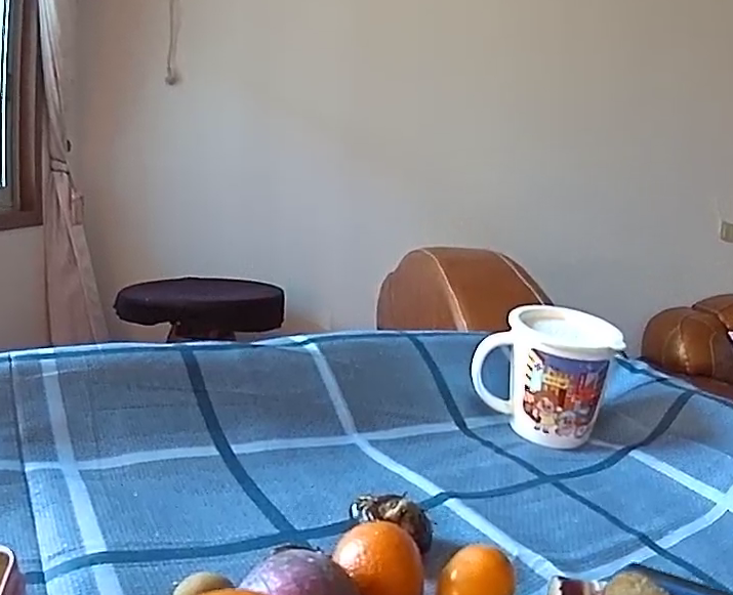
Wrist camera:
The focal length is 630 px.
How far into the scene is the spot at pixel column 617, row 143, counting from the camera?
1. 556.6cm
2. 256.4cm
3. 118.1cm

2.

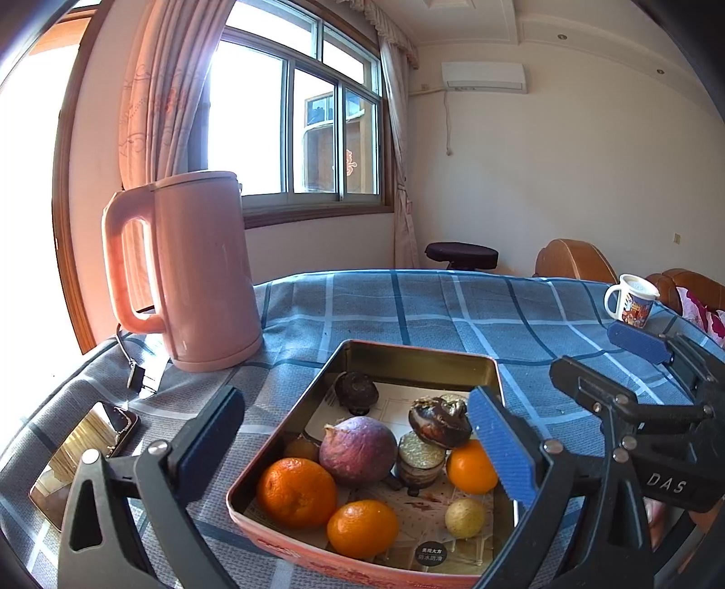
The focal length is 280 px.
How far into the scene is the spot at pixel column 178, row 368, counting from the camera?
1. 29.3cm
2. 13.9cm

1.

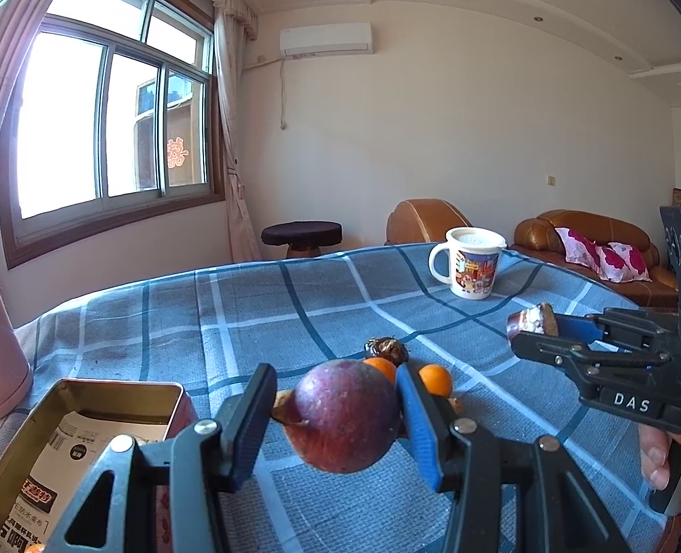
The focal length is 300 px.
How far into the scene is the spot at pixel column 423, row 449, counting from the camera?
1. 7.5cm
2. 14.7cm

1.

